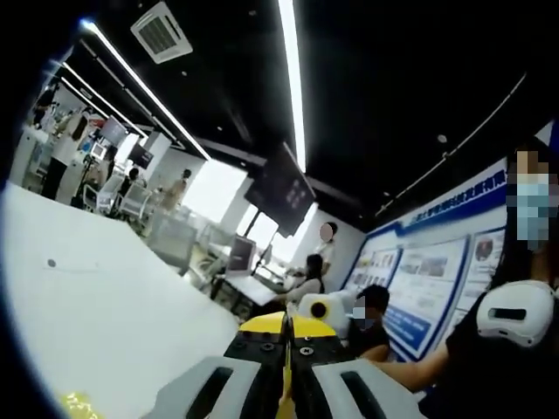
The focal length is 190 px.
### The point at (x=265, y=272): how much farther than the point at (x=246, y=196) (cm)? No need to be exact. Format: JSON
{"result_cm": 118}

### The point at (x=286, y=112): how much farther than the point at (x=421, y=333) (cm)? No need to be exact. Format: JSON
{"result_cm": 132}

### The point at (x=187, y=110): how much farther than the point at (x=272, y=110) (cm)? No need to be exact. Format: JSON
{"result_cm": 58}

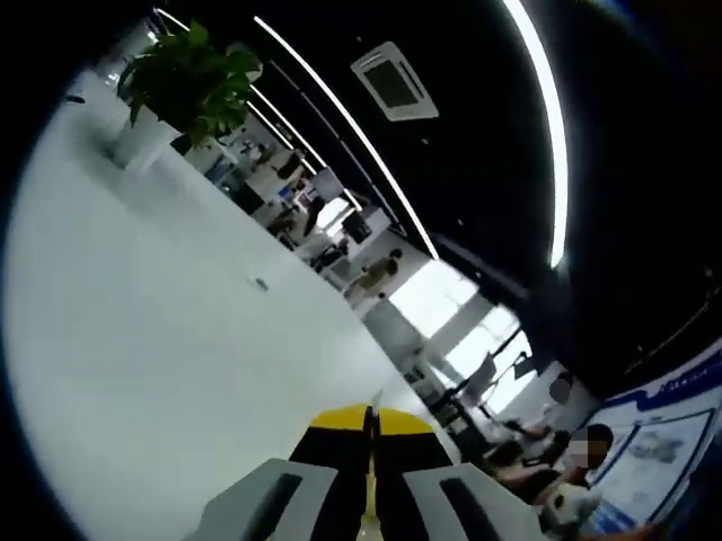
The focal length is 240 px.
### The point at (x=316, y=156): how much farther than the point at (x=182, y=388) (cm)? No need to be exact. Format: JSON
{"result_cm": 582}

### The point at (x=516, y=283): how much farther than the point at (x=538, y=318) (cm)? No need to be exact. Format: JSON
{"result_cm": 298}

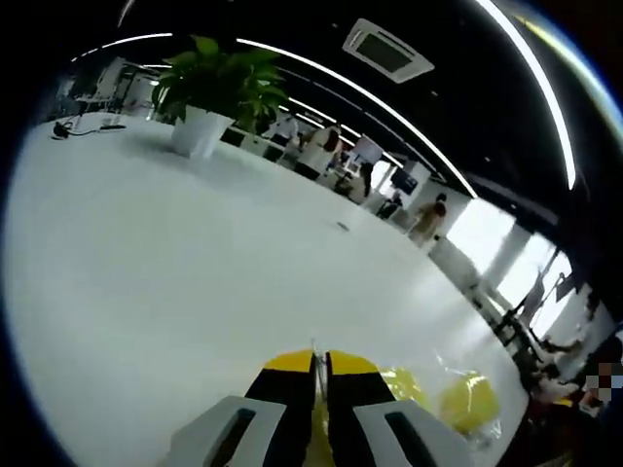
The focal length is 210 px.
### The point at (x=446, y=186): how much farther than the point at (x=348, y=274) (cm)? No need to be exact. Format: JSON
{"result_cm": 521}

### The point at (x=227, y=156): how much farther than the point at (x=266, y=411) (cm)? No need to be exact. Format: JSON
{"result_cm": 53}

